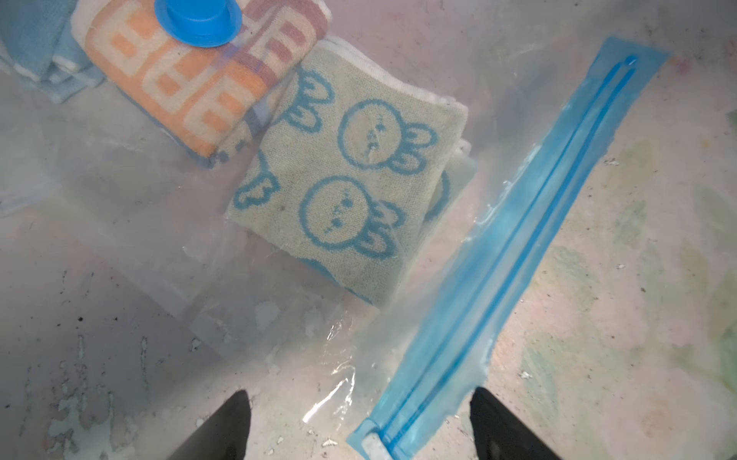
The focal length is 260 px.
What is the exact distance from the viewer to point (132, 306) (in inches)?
7.40

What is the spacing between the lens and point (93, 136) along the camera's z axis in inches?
7.70

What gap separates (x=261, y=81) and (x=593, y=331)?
0.300m

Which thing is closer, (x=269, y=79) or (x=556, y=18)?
(x=269, y=79)

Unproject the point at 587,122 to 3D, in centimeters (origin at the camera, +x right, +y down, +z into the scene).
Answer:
(18.4, -9.4, 20.9)

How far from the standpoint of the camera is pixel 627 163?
0.678ft

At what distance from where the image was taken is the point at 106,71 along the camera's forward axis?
0.179 metres

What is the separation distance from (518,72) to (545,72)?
0.022 m

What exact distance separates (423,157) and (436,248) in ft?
0.211

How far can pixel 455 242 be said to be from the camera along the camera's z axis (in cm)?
19.4

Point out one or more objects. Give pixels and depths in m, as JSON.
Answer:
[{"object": "blue zip strip", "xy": [519, 238], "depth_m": 0.197}, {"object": "white slider", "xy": [375, 443], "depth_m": 0.182}, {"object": "folded towel", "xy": [346, 175], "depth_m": 0.186}, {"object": "orange towel", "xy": [179, 91], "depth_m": 0.180}]

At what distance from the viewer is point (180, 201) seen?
0.637ft

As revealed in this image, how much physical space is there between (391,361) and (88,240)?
0.239 meters

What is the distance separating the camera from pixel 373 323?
19.0cm

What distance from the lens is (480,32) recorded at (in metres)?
0.213

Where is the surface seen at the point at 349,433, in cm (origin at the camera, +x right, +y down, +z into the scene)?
(-0.7, 12.4, 18.3)
